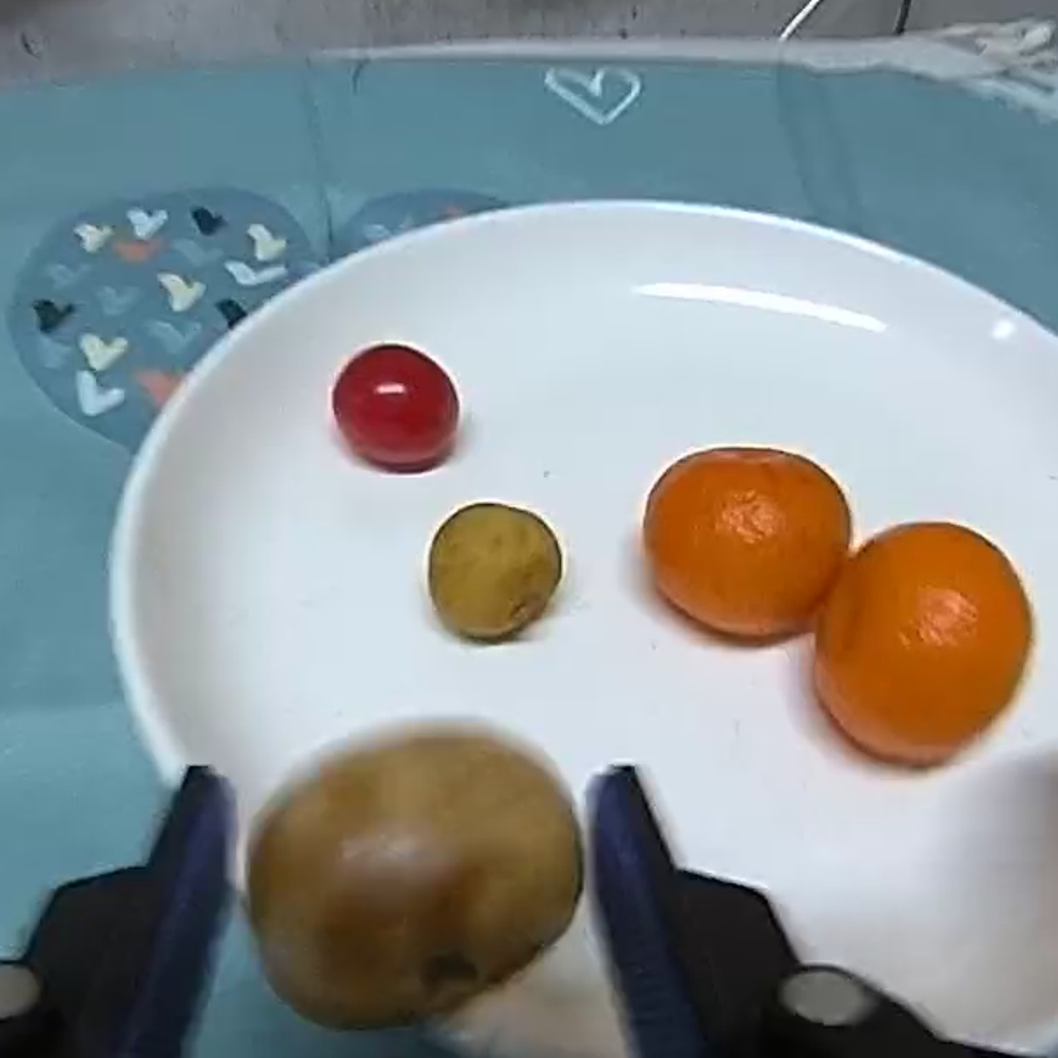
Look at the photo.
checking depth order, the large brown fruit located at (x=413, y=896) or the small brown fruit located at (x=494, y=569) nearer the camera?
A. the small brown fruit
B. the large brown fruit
B.
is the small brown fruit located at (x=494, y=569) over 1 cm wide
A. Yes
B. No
A.
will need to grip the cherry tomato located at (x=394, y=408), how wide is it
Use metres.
0.031 m
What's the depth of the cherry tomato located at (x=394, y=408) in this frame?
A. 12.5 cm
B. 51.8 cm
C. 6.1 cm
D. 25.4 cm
D.
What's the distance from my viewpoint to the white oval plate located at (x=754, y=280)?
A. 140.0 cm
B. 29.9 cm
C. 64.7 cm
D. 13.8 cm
B.
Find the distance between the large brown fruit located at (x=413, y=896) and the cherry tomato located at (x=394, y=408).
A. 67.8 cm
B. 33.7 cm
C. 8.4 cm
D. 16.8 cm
D.
